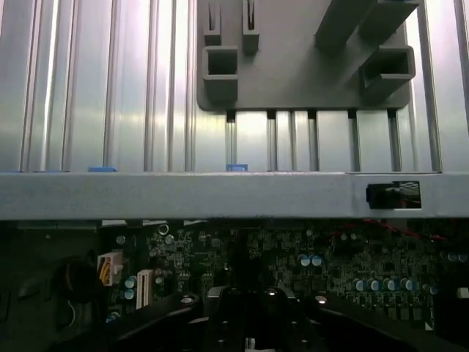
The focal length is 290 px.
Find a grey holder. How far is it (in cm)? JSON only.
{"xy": [390, 67], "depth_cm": 26.0}
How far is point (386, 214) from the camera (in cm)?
10.2
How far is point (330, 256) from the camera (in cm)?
24.5
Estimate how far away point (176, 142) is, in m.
0.28
